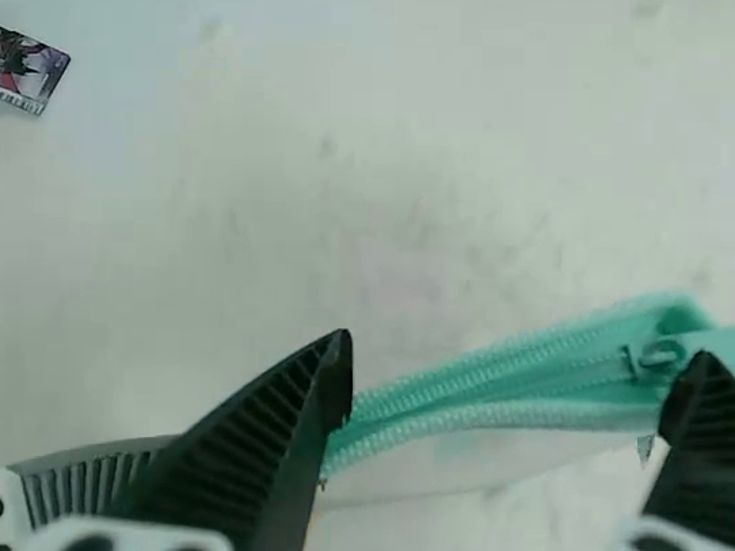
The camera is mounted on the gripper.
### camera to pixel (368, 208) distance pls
0.348 m.

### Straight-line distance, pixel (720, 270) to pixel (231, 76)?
0.300 m.

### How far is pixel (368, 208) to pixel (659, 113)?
0.169 m.

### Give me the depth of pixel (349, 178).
0.355 m.

